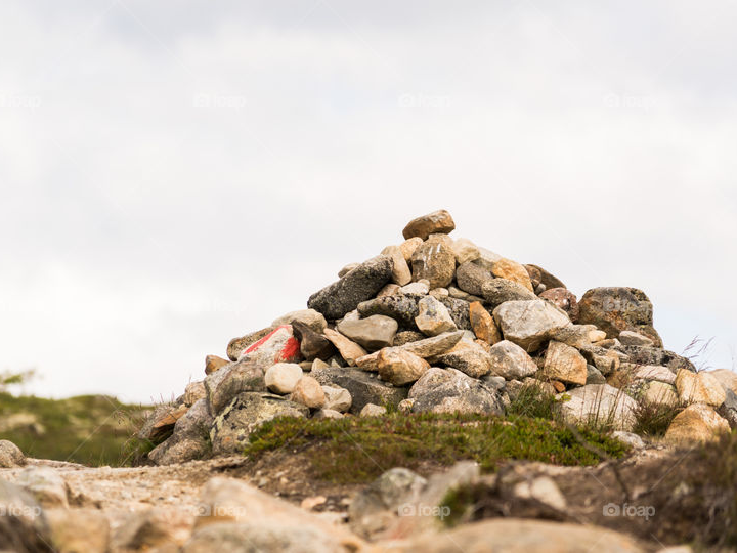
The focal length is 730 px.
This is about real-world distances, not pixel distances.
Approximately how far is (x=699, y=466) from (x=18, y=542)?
5.27 m

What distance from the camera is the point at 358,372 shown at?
41.8ft

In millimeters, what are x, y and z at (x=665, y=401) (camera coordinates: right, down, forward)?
(5343, 2257, 12796)

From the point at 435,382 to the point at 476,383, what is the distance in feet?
2.20

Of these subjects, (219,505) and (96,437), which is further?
(96,437)

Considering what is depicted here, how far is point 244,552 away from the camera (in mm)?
4670

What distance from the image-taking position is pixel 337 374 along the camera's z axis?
12.7m

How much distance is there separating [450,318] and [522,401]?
223cm

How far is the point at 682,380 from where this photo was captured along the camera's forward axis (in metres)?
13.4

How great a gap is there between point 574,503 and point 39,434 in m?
12.2

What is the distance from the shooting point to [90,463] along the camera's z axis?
13.5 meters

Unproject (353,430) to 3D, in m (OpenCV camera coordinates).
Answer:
(-0.18, 1.94, 9.13)

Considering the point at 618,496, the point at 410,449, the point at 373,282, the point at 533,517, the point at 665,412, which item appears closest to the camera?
the point at 533,517

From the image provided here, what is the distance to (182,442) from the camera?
39.4ft

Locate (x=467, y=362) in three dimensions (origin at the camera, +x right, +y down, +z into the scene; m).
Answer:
(1.71, 1.48, 12.48)

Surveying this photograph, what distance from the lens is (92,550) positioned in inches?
211

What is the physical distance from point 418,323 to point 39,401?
8025mm

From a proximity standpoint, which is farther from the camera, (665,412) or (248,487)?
(665,412)

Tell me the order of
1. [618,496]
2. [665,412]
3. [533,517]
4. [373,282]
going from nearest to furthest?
[533,517] < [618,496] < [665,412] < [373,282]

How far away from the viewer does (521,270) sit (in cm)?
1577

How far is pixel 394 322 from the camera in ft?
44.0

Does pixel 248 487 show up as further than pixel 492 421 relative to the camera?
No

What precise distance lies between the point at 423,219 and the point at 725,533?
11341 millimetres
